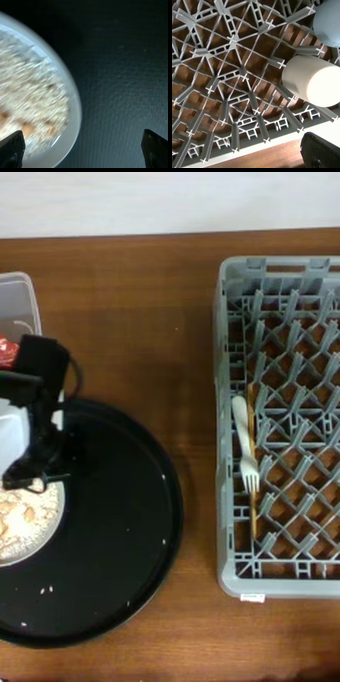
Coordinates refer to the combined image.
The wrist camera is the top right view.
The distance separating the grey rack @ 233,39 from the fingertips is 20 cm.
